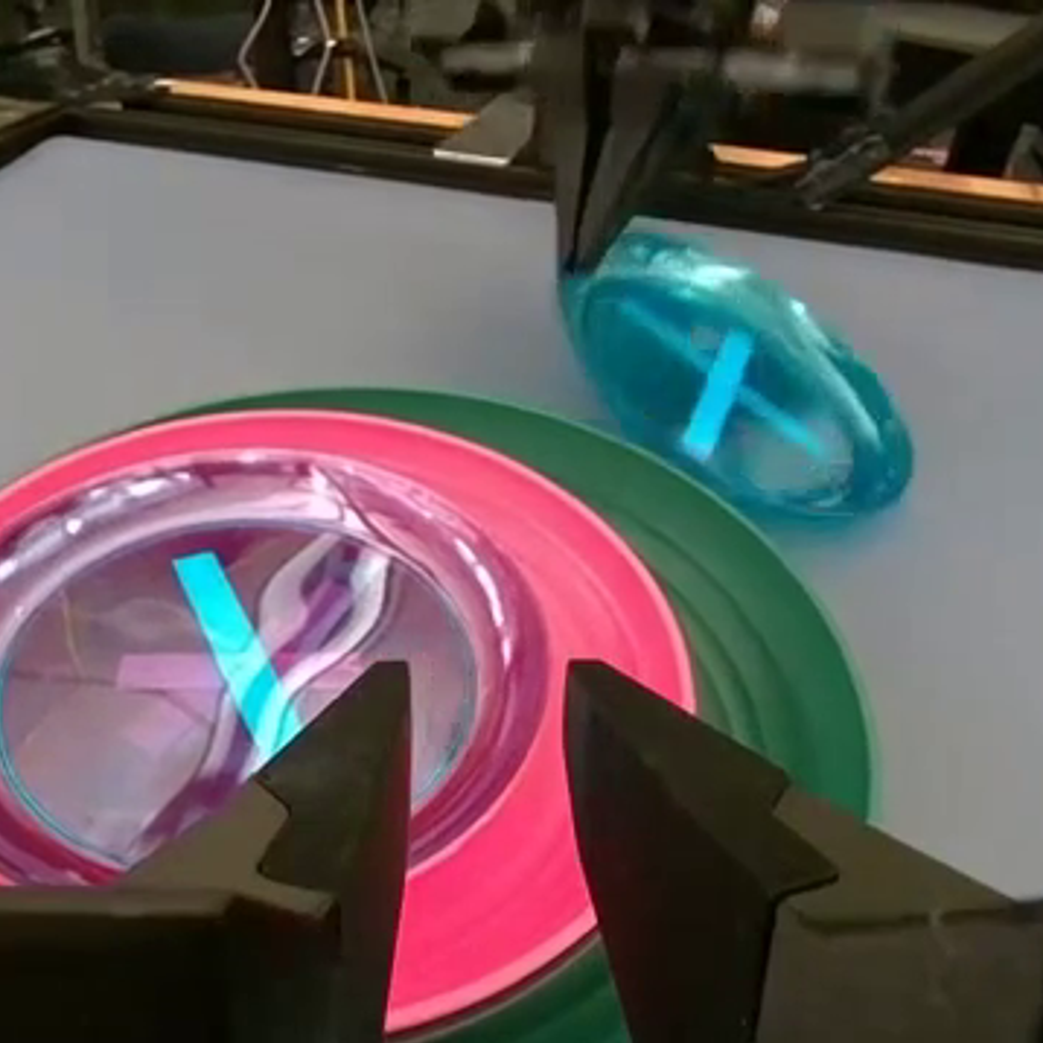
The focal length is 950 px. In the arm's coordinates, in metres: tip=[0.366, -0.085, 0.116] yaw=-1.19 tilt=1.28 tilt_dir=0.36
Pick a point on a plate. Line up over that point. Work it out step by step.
Plate: at (738, 383)
Where the gripper would land: (432, 1018)
Error right in the image ≈ 0.115 m
Error up in the image ≈ 0.224 m
Image right, in the arm's axes = (cos(yaw), sin(yaw)) = (cos(-1.19), sin(-1.19)) = (0.372, -0.928)
Image up, in the arm's axes = (-sin(yaw), cos(yaw)) = (0.928, 0.372)
Move = error right × image right + error up × image up = 0.115 × (0.372, -0.928) + 0.224 × (0.928, 0.372) = (0.251, -0.023) m
New position = tip + move = (0.366, -0.085) + (0.251, -0.023) = (0.617, -0.108) m
Length of the move = √(0.251² + (-0.023)²) = 0.252 m
Already lined up (within 0.02 m)? 0.252 ≥ 0.02, so no
